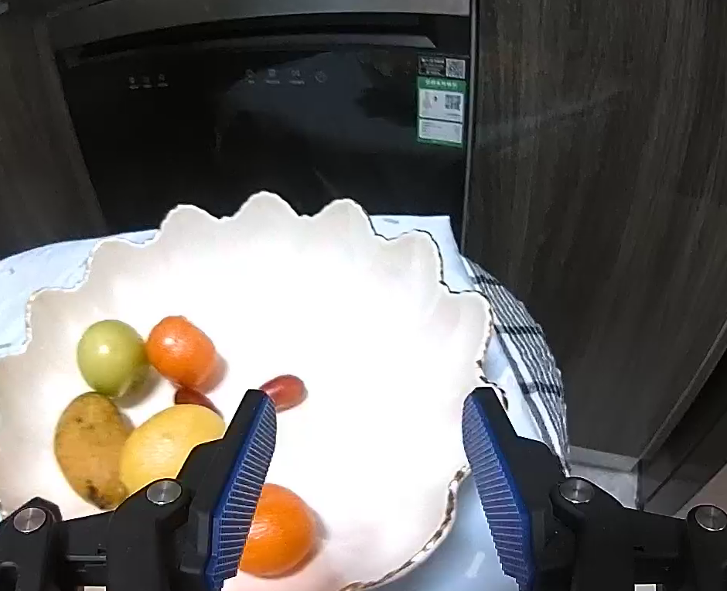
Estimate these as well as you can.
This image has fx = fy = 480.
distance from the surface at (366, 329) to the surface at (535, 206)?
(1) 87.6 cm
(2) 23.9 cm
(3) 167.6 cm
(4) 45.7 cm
2
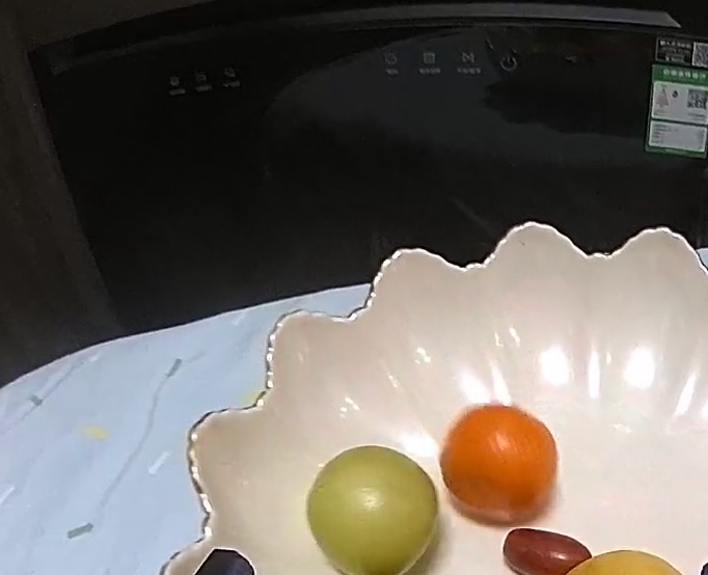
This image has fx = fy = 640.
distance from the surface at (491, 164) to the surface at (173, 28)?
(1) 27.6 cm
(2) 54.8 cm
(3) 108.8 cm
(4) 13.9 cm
1
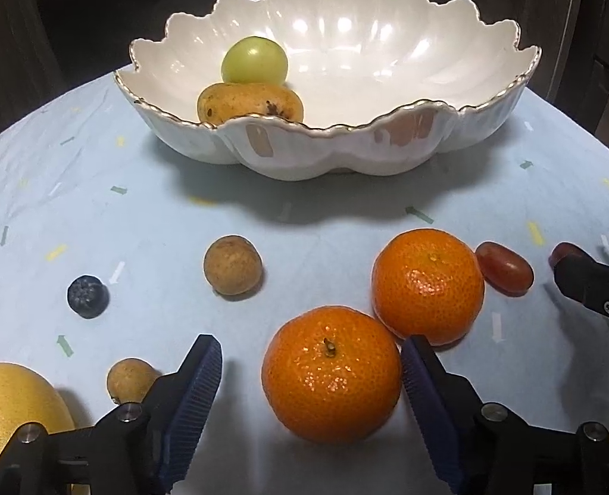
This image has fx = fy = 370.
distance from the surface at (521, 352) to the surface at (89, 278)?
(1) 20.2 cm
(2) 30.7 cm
1
